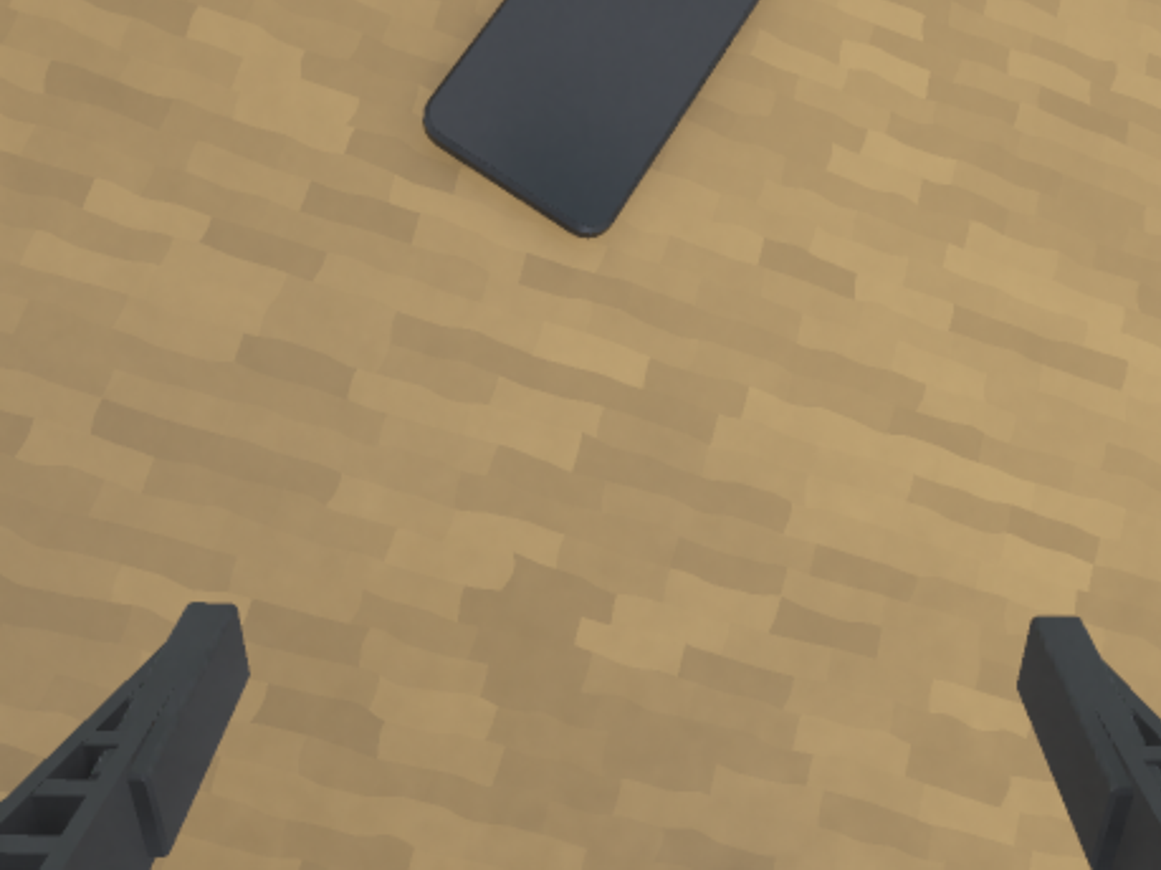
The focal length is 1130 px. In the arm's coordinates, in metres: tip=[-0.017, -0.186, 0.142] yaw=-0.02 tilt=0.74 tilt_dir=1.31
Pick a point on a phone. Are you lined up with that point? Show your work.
Phone: at (605, 49)
Going straight down, the gripper lands at: (490, 644)
Gap right in the picture ≈ 0.029 m
Gap up in the picture ≈ 0.203 m
Picture right, in the arm's axes = (cos(yaw), sin(yaw)) = (cos(-0.02), sin(-0.02)) = (1.000, -0.020)
Picture up, in the arm's axes = (-sin(yaw), cos(yaw)) = (0.020, 1.000)
Move = gap right × picture right + gap up × picture up = 0.029 × (1.000, -0.020) + 0.203 × (0.020, 1.000) = (0.033, 0.202) m
Target = tip + move = (-0.017, -0.186) + (0.033, 0.202) = (0.016, 0.016) m
Length of the move = √(0.033² + 0.202²) = 0.205 m
Lined up (within 0.02 m)? 0.205 ≥ 0.02, so no
